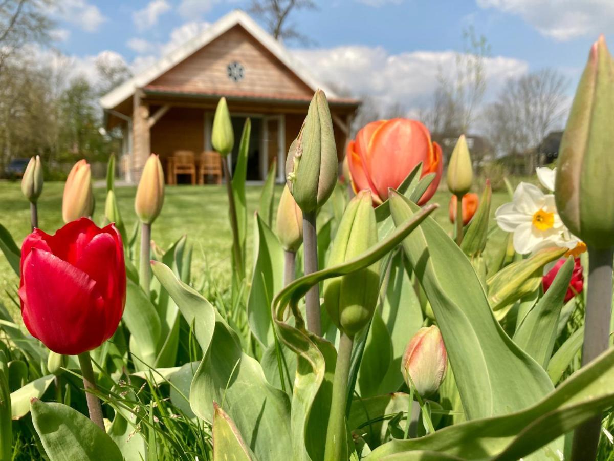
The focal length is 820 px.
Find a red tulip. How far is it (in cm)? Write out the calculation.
Location: (73, 285)
Opposite edges: (65, 354), (82, 217)
Size in pixels = √((82 − 65)² + (354 − 217)²) = 138 px
Real size ≈ 6.5 cm
Distance = focal length × real size / size in pixels = 820 × 6.5 / 138 = 38.6 cm
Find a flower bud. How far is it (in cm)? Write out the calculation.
Location: (357, 284)
Opposite edges: (347, 334), (361, 190)
Size in pixels = √((361 − 347)² + (334 − 190)²) = 145 px
Real size ≈ 6.6 cm
Distance = focal length × real size / size in pixels = 820 × 6.6 / 145 = 37.3 cm
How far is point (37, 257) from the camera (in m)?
0.38
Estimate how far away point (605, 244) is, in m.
0.37
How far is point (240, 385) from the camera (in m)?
0.39
